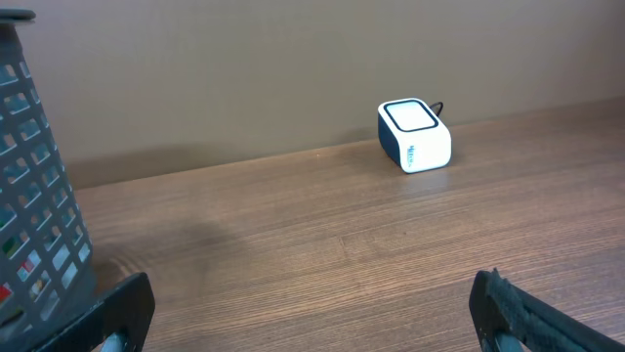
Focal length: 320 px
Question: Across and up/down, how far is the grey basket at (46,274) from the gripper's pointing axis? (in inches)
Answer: Left 8 inches; down 4 inches

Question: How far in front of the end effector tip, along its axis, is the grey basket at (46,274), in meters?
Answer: ~0.12 meters

